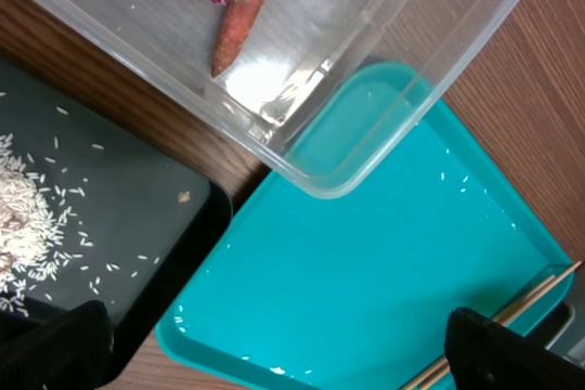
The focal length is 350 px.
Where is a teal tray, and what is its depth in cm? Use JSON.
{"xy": [329, 283], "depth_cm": 33.1}
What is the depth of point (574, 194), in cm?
38.5
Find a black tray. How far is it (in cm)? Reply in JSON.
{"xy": [140, 222], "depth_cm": 25.5}
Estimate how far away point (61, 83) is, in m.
0.211
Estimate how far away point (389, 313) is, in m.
0.371
